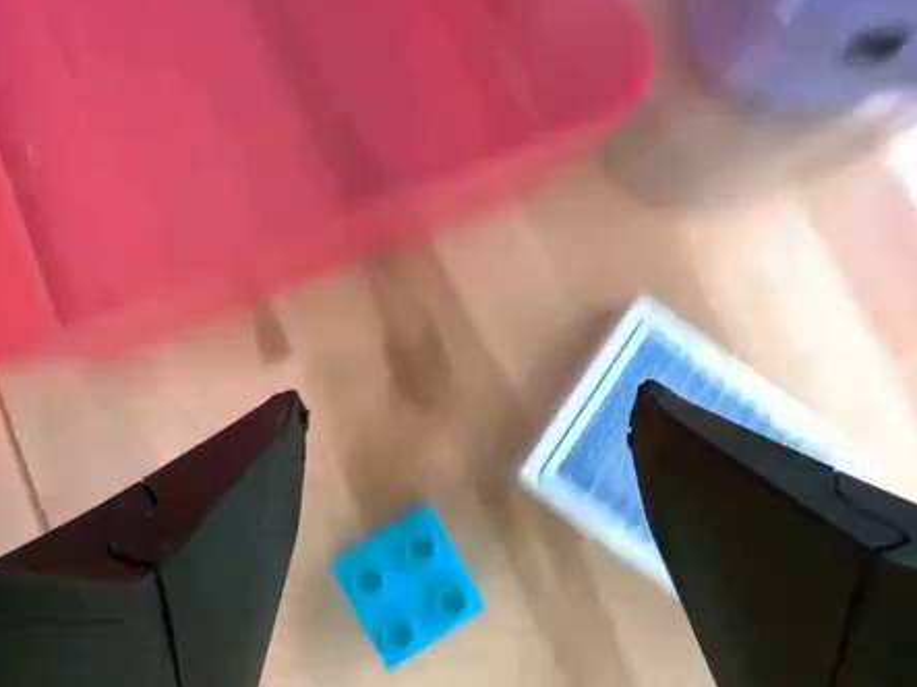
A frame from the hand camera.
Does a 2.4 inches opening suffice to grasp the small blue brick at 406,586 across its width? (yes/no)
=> yes
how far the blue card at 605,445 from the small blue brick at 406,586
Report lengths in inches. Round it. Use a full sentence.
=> A string stretched from the blue card at 605,445 to the small blue brick at 406,586 would measure 3 inches.
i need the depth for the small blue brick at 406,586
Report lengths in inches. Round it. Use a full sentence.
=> As far as I can tell, the small blue brick at 406,586 is 7 inches from the camera.
